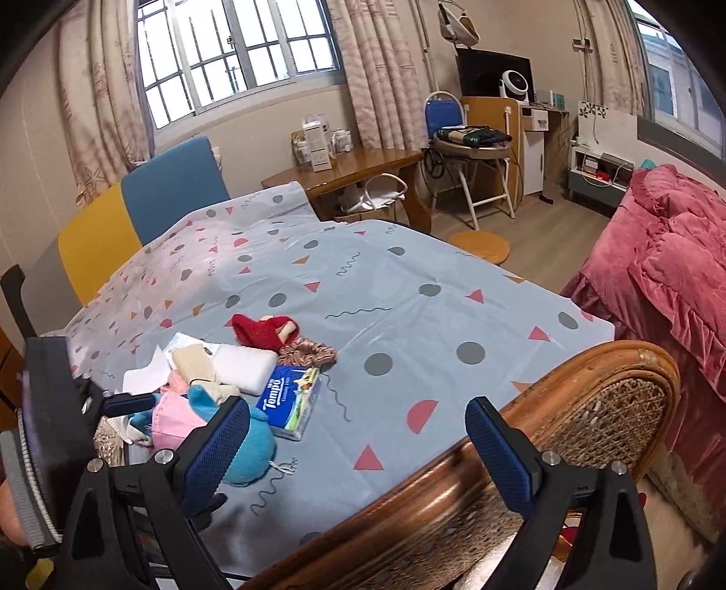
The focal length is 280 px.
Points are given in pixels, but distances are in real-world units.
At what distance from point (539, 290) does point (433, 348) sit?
0.19 meters

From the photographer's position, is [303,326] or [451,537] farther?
[303,326]

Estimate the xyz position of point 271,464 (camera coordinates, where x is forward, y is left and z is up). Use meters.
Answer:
(0.235, 0.083, -0.144)

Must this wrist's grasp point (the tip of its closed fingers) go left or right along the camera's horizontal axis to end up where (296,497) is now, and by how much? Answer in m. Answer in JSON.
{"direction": "left", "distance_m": 0.055}

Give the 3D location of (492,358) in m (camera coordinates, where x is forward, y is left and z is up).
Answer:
(0.271, -0.145, -0.045)

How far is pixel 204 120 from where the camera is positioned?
0.92 m

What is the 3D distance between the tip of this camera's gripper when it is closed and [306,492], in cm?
15.0

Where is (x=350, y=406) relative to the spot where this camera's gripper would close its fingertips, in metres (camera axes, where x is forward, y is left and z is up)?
(0.141, 0.007, -0.054)

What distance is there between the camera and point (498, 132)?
1.21 metres

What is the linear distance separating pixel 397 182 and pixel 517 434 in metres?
1.11

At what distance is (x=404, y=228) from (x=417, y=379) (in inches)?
13.49

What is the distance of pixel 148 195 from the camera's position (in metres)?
0.73

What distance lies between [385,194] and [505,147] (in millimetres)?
846

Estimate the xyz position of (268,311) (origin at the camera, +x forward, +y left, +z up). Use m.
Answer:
(0.422, 0.138, 0.009)

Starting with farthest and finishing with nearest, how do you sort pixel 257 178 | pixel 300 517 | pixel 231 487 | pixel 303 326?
pixel 257 178 > pixel 303 326 > pixel 231 487 > pixel 300 517

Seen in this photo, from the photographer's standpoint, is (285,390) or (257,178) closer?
(285,390)

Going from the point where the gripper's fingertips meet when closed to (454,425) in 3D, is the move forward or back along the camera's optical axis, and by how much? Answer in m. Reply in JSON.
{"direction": "forward", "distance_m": 0.099}

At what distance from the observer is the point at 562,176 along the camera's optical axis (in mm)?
1685

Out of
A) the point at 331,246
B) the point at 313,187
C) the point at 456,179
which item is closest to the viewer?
the point at 331,246

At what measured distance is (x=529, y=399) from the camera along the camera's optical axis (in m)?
0.13

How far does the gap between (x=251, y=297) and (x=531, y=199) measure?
2097 mm

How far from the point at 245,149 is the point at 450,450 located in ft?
4.61

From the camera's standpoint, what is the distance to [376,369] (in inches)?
11.73

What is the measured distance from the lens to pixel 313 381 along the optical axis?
0.28 m

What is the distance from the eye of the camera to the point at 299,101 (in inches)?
41.72

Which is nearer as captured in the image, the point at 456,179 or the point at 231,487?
the point at 231,487

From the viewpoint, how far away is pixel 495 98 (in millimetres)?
1210
